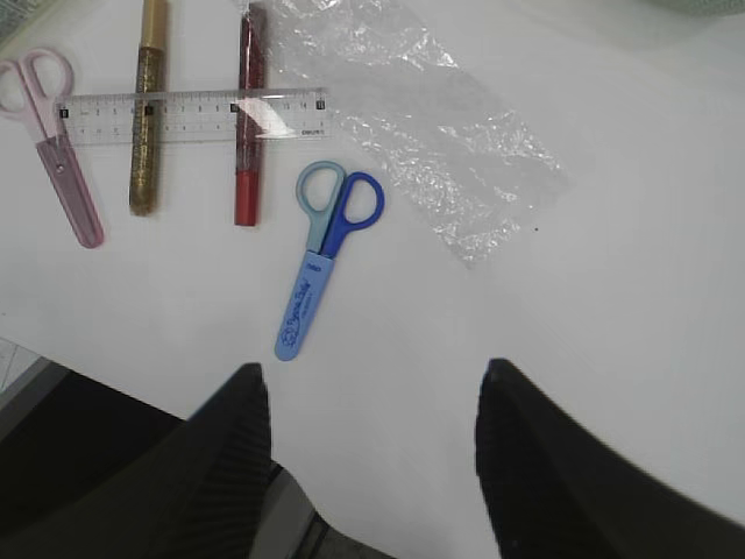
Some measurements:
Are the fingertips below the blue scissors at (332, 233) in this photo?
Yes.
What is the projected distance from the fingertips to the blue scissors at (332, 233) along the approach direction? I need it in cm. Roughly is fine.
Roughly 22 centimetres.
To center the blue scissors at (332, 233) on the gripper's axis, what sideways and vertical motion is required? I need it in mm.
Move 18 millimetres left and 55 millimetres down.
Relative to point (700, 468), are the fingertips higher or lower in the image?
The fingertips are higher in the image.
